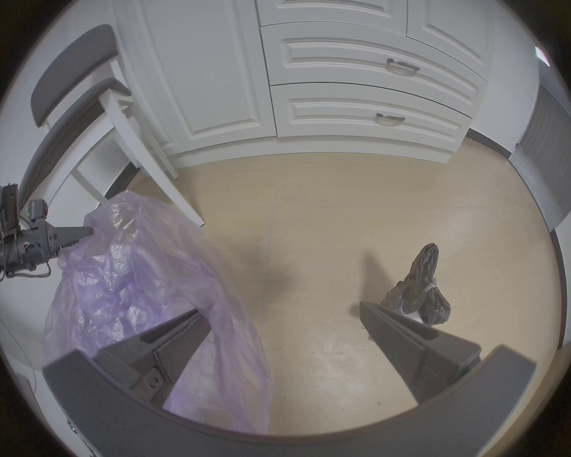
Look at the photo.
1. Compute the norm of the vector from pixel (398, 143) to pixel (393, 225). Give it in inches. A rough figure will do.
14
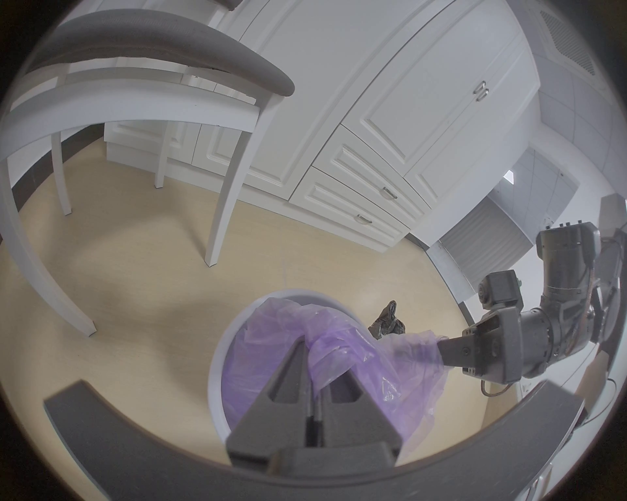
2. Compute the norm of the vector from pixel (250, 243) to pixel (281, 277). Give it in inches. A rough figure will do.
6
